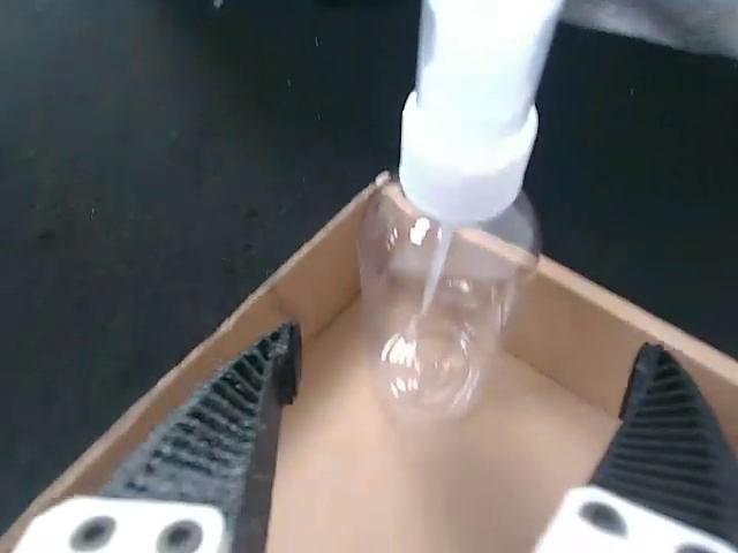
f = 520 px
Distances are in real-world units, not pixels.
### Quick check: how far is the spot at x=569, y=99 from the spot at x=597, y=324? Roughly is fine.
about 0.15m

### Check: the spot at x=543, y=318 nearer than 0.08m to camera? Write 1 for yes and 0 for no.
0

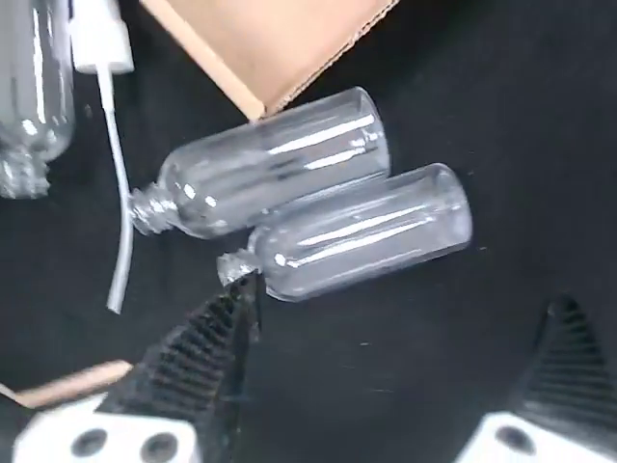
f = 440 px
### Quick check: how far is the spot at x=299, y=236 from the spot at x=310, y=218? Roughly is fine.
about 0.01m

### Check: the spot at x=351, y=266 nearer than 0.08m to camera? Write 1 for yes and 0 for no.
0

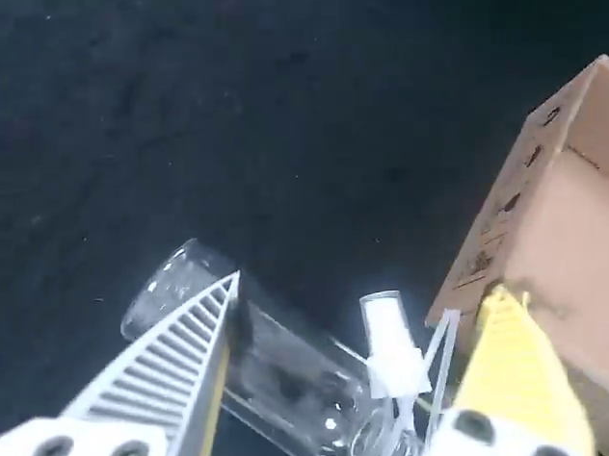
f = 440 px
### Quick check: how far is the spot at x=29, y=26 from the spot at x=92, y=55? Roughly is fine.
about 0.03m

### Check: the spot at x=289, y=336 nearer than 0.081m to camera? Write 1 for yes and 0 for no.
0

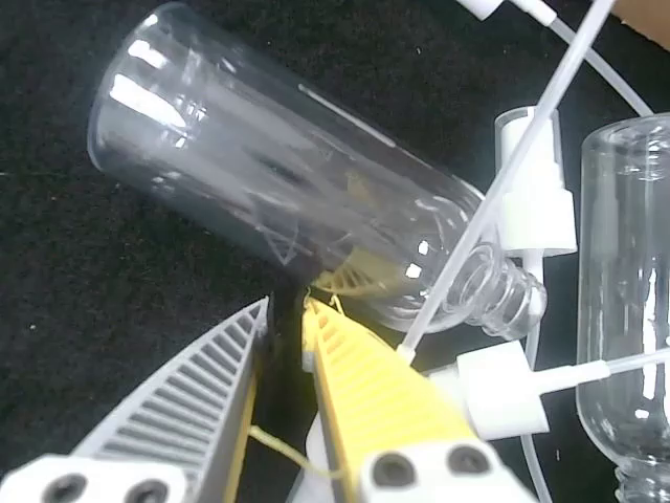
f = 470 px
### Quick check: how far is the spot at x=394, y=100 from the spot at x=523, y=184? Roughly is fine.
about 0.05m

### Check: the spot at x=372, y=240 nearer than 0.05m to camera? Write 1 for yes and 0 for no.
0

